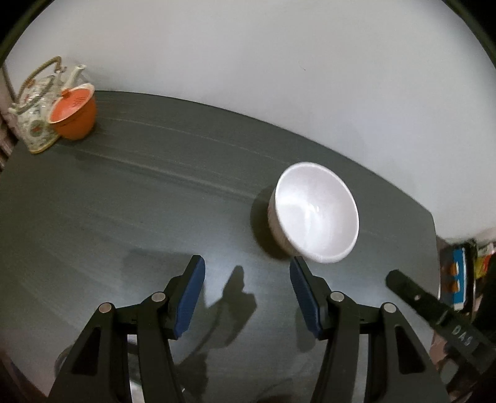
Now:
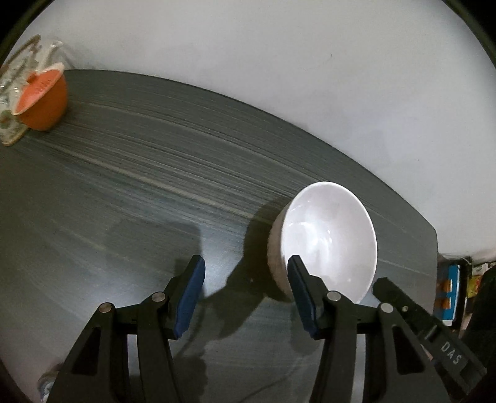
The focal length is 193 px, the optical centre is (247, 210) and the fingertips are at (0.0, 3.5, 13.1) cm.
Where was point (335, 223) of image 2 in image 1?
[321, 199]
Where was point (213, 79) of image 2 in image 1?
[217, 96]
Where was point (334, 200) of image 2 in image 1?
[316, 178]
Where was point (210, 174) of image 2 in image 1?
[217, 167]
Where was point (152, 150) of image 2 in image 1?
[167, 151]
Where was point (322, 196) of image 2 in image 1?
[305, 175]
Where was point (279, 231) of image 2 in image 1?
[274, 207]
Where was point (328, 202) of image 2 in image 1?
[311, 181]
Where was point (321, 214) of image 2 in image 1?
[307, 192]
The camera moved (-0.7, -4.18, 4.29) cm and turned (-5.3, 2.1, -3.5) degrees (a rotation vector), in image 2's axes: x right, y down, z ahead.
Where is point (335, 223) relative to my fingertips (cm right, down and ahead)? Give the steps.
Same point in image 1: (321, 199)
Lens distortion: small
Corrected for the turn = (321, 199) rotated by (5.3, -2.1, 3.5) degrees = (315, 186)
Disparity in y = 186 − 223 = -37 px
Pixels from centre = 186 − 210 = -24 px
Depth = (focal length × move down − pixels from centre × move ahead) ÷ disparity = (193 × (-4.18) − (-24) × 4.29) ÷ (-37) = (-806.74 − (-102.96)) ÷ (-37) = -703.78 ÷ (-37) = 19.0 cm
Right of the camera ≈ 9.4 cm
Down from the camera ≈ 1.4 cm
Offset = (right, down, depth) − fingertips = (9.4, 1.4, 19.0) − (0.0, 3.5, 13.1) = (9.4, -2.1, 5.9) cm
Between the fingers? no
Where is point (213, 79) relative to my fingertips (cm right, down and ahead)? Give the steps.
Same point in image 1: (217, 96)
Lens distortion: too large to triangulate
Estimated depth ≈ 20.3 cm
Right of the camera ≈ -4.4 cm
Down from the camera ≈ -16.9 cm
Offset = (right, down, depth) − fingertips = (-4.4, -16.9, 20.3) − (0.0, 3.5, 13.1) = (-4.4, -20.4, 7.2) cm
Between the fingers? no
